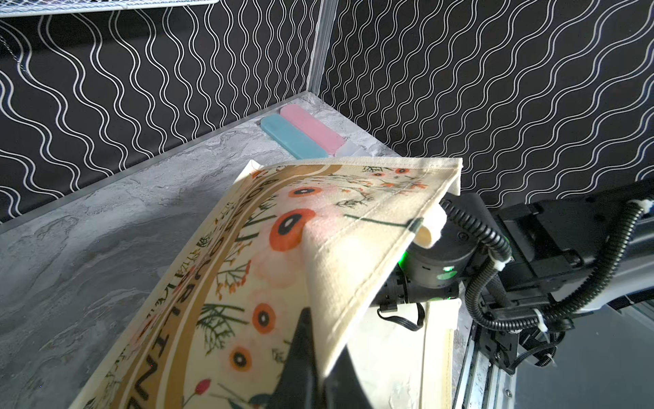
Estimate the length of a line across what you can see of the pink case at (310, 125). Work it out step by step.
Actual size ≈ 21.2 cm
Opposite edges: (286, 105), (338, 148)
Apparent size = √((338 - 286)² + (148 - 105)²) = 67 px
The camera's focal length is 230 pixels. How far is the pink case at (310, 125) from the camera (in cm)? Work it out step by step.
Depth = focal length × actual size / apparent size = 230 × 21.2 / 67 = 72.8 cm
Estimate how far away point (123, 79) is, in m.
0.410
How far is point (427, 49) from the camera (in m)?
0.581
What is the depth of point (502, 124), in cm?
55.1
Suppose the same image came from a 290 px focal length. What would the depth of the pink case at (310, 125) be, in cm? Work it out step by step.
Depth = focal length × actual size / apparent size = 290 × 21.2 / 67 = 91.8 cm
